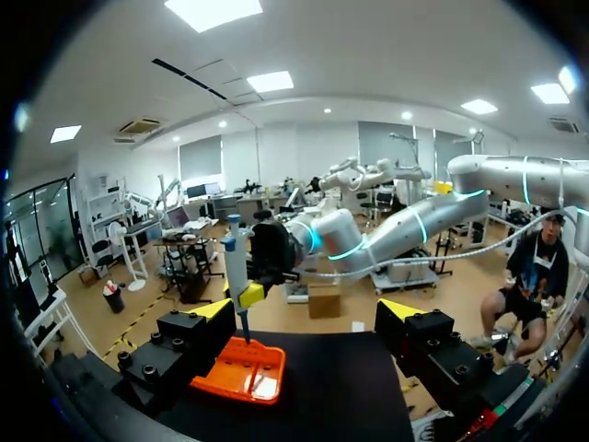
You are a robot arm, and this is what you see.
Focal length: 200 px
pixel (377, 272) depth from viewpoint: 207 cm.
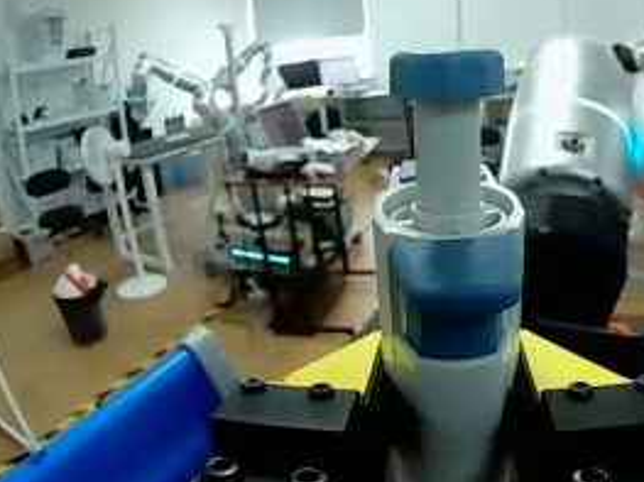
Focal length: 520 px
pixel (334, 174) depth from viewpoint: 199 cm.
